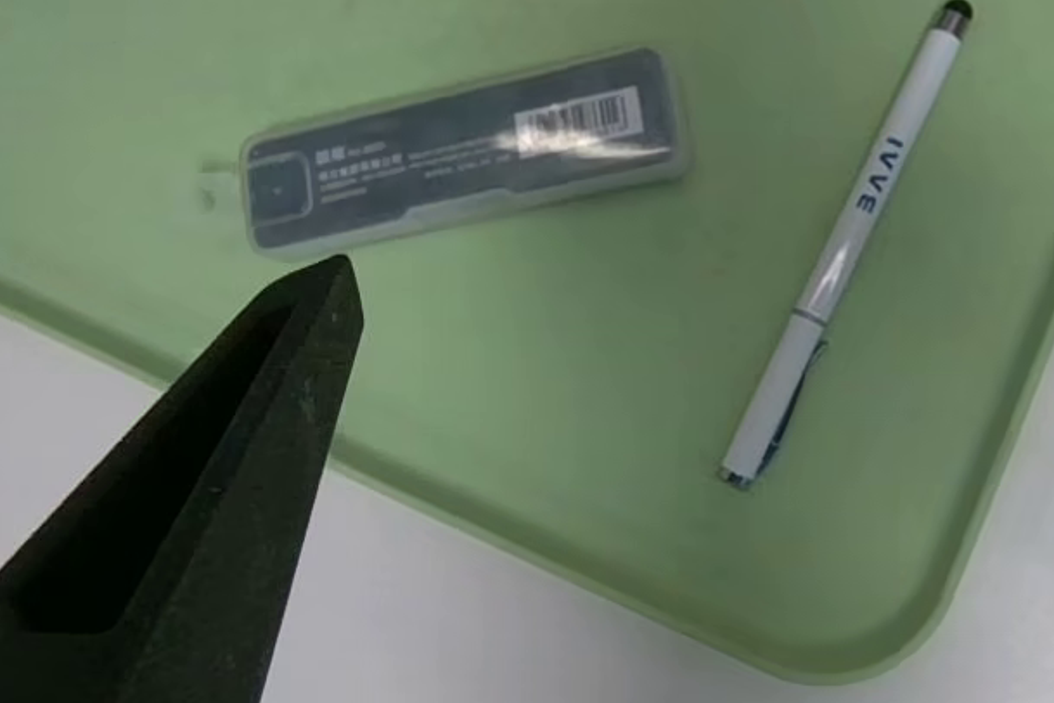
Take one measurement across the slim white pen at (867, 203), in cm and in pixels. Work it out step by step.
Actual size ≈ 13.9 cm
Endpoints: (735, 486), (962, 1)
Size in pixels = √((962 − 735)² + (486 − 1)²) = 535 px
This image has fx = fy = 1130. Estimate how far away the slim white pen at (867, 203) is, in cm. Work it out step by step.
Depth = focal length × actual size / size in pixels = 1130 × 13.9 / 535 = 29.4 cm
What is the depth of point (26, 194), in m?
0.345
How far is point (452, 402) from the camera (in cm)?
31.2
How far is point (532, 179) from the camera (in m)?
0.300
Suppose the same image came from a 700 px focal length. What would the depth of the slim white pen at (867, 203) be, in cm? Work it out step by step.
Depth = focal length × actual size / size in pixels = 700 × 13.9 / 535 = 18.2 cm
